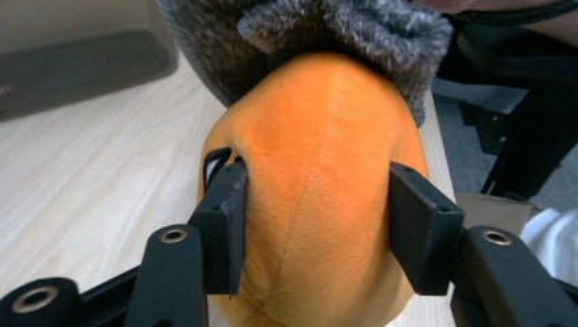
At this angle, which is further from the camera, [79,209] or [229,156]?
[79,209]

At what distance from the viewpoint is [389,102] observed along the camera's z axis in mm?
119

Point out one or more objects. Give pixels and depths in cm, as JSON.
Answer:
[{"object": "orange plush ball", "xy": [321, 198], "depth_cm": 8.0}]

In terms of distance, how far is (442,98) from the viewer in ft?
4.548

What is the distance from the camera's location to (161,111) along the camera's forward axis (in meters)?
0.275

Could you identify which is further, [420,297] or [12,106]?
[12,106]

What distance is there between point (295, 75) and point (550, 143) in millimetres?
434

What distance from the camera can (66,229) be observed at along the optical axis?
0.632 feet

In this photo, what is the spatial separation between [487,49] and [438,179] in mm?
145

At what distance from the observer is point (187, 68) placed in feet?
1.059

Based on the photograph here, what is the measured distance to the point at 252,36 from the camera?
12.2cm

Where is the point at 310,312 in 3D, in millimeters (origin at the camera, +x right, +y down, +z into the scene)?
(6, 40, 79)

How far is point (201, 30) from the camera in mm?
125

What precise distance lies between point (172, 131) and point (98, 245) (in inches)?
4.30

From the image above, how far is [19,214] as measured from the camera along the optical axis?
0.197m

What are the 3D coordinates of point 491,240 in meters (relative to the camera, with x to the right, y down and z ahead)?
(0.045, 0.017, 0.065)

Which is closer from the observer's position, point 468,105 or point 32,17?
point 32,17

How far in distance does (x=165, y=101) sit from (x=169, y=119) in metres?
0.027
